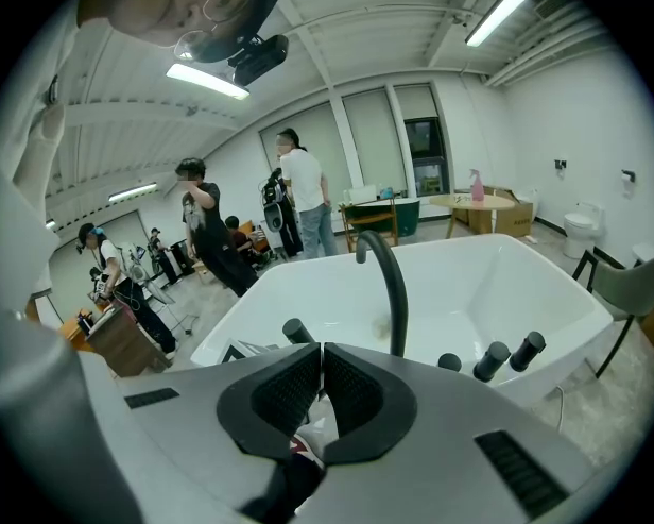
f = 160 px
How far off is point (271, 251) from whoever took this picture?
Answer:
3.19 meters
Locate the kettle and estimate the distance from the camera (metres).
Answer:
I can't spot any kettle.
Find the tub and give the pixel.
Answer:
(467, 276)
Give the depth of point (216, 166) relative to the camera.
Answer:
2.91 meters
